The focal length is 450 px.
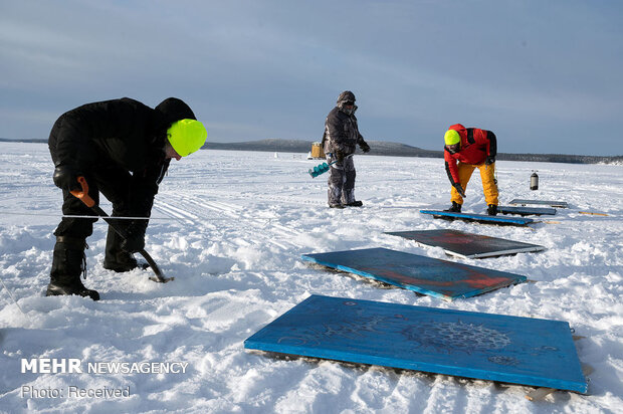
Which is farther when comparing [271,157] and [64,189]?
[271,157]

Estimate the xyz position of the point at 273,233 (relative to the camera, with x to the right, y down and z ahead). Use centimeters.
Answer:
(-42, 30, 511)

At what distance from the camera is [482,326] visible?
224cm

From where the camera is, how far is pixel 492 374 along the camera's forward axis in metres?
1.73

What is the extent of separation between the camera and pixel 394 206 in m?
7.78

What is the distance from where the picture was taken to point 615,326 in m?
2.40

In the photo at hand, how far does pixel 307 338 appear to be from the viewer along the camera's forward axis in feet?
6.76

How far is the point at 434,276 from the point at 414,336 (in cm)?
126

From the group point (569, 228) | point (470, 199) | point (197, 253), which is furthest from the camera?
point (470, 199)

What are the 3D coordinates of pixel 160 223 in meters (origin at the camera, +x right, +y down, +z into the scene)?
(-1.91, 0.21, 5.74)

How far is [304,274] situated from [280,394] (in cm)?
173

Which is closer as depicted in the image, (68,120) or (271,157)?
(68,120)

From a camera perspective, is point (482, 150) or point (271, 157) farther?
point (271, 157)

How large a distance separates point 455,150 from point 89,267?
5088 millimetres

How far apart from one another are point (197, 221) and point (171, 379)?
13.9 ft

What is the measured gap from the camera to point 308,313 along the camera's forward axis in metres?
2.41

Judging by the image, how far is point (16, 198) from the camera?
7777 millimetres

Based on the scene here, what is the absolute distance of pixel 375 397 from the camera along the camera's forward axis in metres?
1.70

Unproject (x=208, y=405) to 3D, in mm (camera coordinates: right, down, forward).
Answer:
(-364, 702, 1607)

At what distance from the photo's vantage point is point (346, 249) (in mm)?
4496

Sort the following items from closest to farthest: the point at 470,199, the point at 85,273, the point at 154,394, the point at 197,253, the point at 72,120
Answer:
the point at 154,394
the point at 72,120
the point at 85,273
the point at 197,253
the point at 470,199

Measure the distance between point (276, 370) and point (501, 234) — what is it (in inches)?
169

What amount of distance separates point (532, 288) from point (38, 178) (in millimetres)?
11736
